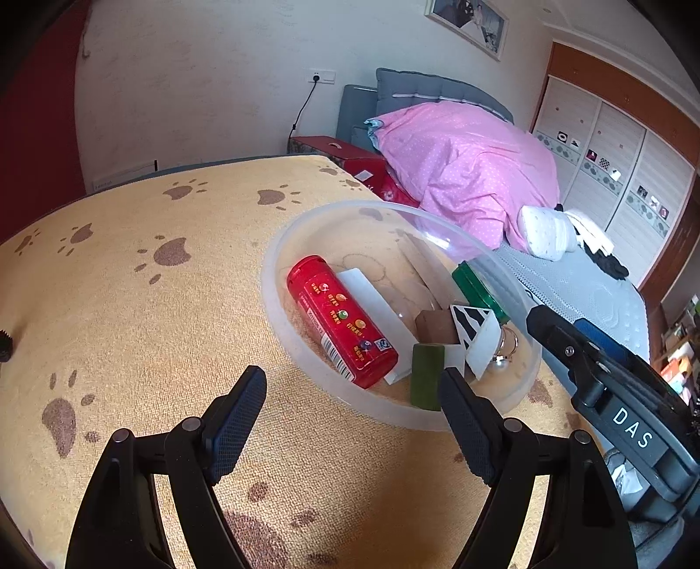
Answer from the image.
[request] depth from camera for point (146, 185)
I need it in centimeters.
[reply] 28.8
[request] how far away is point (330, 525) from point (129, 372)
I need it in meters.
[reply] 0.152
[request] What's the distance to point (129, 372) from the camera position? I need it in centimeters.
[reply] 12.7
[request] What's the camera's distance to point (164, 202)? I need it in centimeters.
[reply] 26.2
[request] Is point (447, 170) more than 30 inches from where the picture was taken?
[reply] Yep.
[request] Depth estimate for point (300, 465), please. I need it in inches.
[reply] 4.8
